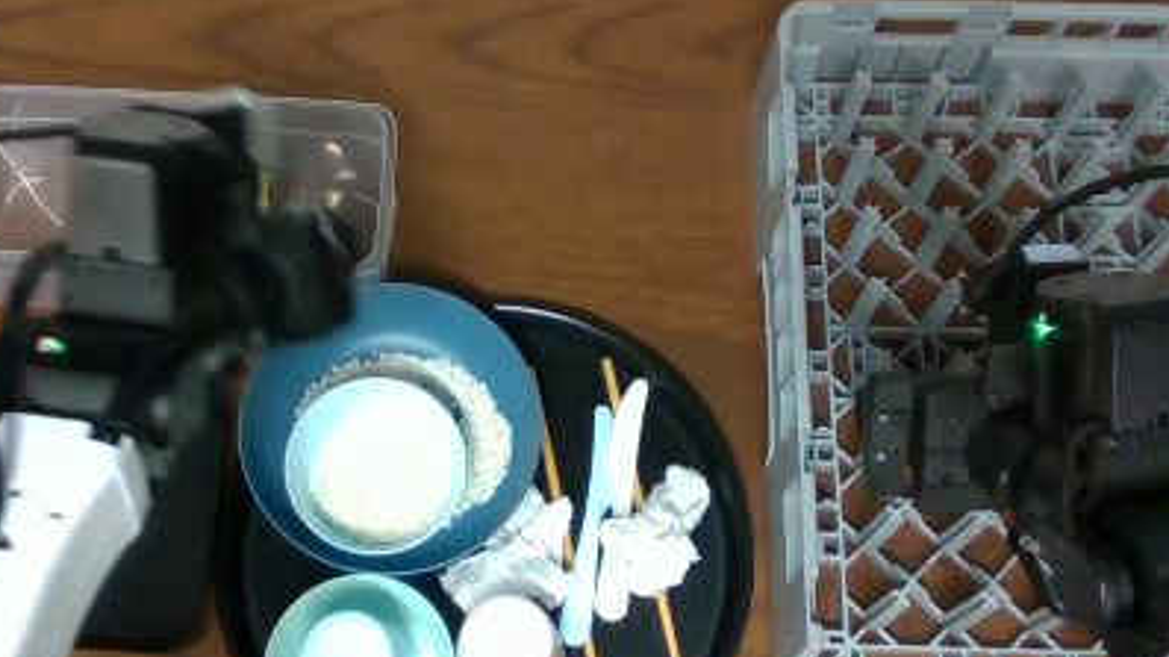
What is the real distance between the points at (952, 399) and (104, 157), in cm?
41.1
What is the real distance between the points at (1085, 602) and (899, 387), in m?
0.184
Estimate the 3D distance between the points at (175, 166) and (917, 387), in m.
0.373
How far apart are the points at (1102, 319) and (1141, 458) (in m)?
0.059
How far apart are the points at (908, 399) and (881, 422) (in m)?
0.018
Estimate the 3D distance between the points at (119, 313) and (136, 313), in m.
0.008
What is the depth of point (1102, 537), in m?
0.519
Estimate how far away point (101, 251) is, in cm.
57.2
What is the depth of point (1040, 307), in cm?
56.2
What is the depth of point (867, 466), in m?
0.694
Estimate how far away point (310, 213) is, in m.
0.702
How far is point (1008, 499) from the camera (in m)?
0.626
